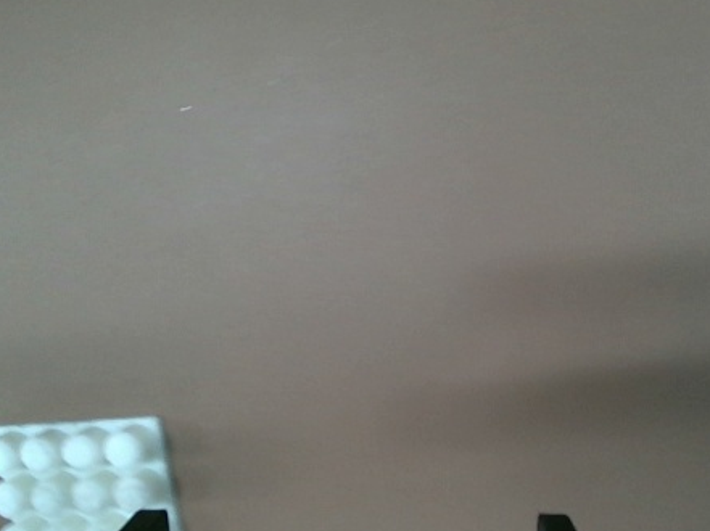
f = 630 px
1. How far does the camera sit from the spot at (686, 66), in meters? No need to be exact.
0.33 m, roughly.
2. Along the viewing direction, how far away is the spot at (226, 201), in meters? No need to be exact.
0.40 m from the camera.
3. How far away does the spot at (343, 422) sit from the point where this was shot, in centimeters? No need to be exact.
The depth is 40 cm.
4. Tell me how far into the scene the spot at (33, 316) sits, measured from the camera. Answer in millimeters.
The camera is 435 mm from the spot at (33, 316).
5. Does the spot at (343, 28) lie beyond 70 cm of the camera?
No
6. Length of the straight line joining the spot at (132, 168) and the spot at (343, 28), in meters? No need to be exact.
Straight line: 0.16 m.
